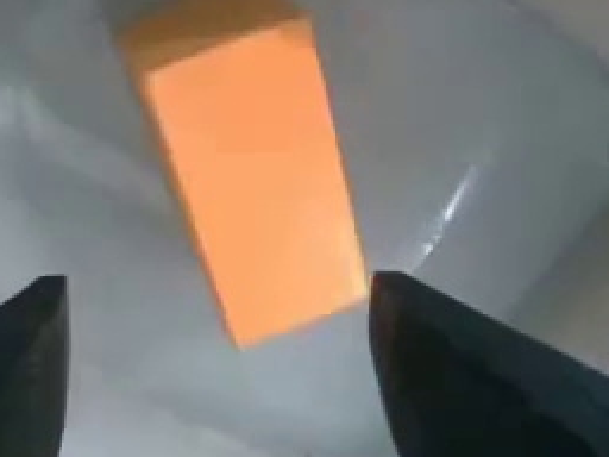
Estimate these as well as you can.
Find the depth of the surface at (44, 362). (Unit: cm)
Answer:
Close to 8.6 cm.
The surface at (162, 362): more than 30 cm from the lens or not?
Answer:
No.
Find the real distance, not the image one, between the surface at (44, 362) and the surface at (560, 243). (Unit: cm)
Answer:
Roughly 15.6 cm in a straight line.
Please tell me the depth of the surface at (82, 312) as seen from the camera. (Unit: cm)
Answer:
Maybe 18.4 cm.
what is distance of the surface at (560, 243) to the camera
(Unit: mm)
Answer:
Its depth is about 211 mm.
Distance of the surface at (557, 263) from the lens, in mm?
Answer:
Roughly 213 mm from the viewpoint.
